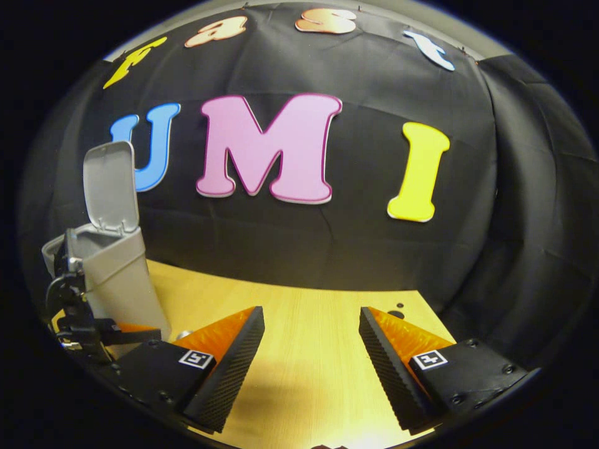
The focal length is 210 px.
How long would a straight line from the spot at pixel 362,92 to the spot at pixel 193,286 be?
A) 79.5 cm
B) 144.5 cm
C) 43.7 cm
A)

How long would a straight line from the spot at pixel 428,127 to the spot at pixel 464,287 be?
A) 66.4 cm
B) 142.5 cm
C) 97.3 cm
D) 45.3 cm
A)

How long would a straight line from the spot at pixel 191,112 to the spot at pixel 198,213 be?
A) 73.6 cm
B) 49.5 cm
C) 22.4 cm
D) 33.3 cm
D)

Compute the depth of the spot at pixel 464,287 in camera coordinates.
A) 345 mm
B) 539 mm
B)

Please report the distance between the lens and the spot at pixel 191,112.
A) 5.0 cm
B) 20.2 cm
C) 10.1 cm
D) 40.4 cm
D)

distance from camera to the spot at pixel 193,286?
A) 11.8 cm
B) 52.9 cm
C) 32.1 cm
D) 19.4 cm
B)

